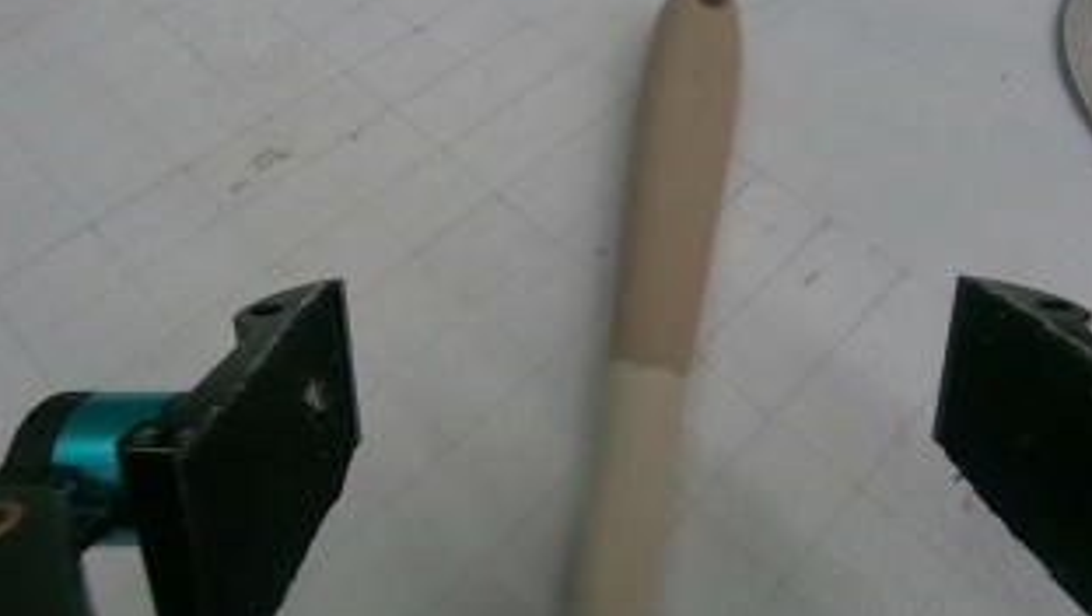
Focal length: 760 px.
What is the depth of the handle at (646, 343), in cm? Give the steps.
Physical size ≈ 1.7 cm
Opposite edges: (609, 338), (695, 351)
Apparent size = √((695 − 609)² + (351 − 338)²) = 87 px
Distance from the camera = focal length × physical size / apparent size = 760 × 1.7 / 87 = 14.9 cm
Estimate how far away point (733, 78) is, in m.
0.189
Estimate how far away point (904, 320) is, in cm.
15.7
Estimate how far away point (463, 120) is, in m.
0.188
